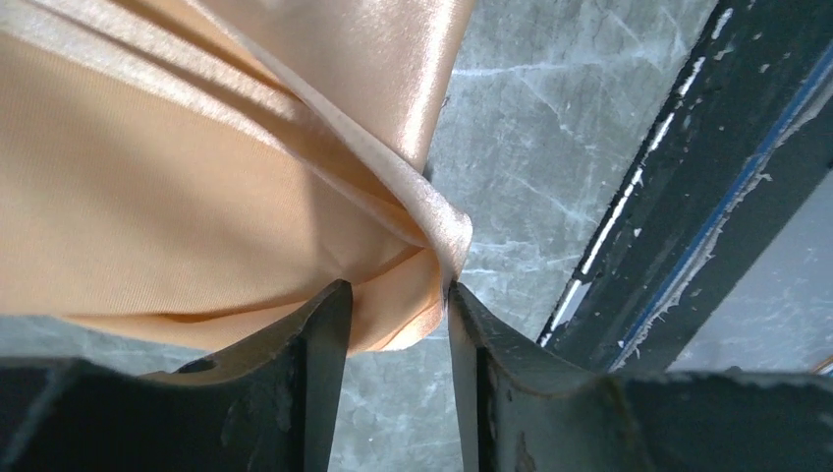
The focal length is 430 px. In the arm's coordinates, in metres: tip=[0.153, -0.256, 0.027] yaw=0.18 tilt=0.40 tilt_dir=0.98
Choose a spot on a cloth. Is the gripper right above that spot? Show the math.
Cloth: at (218, 123)
Going straight down, the gripper lands at: (394, 277)
Error right in the image: about -0.046 m
Error up in the image: about 0.059 m
Image right, in the arm's axes = (cos(yaw), sin(yaw)) = (cos(0.18), sin(0.18)) = (0.984, 0.179)
Image up, in the arm's axes = (-sin(yaw), cos(yaw)) = (-0.179, 0.984)
Move = error right * image right + error up * image up = -0.046 * (0.984, 0.179) + 0.059 * (-0.179, 0.984) = (-0.056, 0.050) m
New position = tip + move = (0.153, -0.256) + (-0.056, 0.050) = (0.097, -0.206) m
Distance to move = sqrt((-0.056)^2 + 0.050^2) = 0.075 m
Lined up (within 0.02 m)? 0.075 >= 0.02, so no
